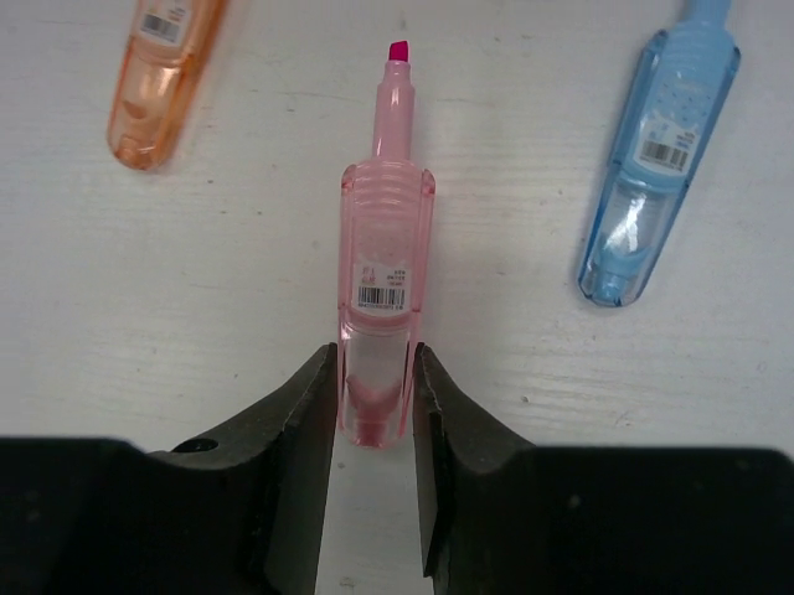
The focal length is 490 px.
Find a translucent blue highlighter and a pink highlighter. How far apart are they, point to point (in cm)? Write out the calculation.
Translucent blue highlighter: at (687, 68), depth ≈ 14.1 cm
Pink highlighter: at (387, 192), depth ≈ 13.1 cm
Difference across the image ≈ 9.6 cm
Depth difference = 14.1 − 13.1 = 1.0 cm
Distance = √(difference across the image² + depth difference²) = √(9.6² + 1.0²) = 9.7 cm
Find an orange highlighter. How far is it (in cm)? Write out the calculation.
Pixel: (175, 31)
Edge pixels: (123, 65), (195, 89)
Apparent size = √((195 − 123)² + (89 − 65)²) = 76 px
Actual size ≈ 2.5 cm
Depth = focal length × actual size ÷ apparent size = 490 × 2.5 ÷ 76 = 16.1 cm
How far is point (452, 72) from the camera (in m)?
0.162
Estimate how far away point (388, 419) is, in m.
0.147
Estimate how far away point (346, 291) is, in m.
0.141
